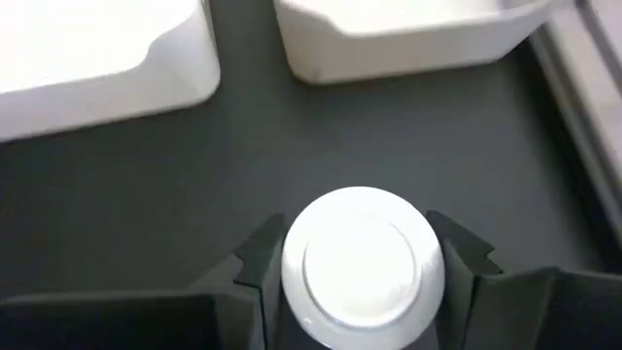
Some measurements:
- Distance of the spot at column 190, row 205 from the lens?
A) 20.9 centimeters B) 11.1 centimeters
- A)
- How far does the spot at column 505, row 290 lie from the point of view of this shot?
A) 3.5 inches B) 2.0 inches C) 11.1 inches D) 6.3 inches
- B)
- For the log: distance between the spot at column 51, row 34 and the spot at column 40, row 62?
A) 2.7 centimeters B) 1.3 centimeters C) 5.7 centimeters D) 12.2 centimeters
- A)
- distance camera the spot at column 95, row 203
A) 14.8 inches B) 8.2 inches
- B)
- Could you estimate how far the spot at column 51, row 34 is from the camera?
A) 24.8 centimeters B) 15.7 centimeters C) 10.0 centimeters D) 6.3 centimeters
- A)
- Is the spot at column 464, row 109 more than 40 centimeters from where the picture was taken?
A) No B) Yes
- A)
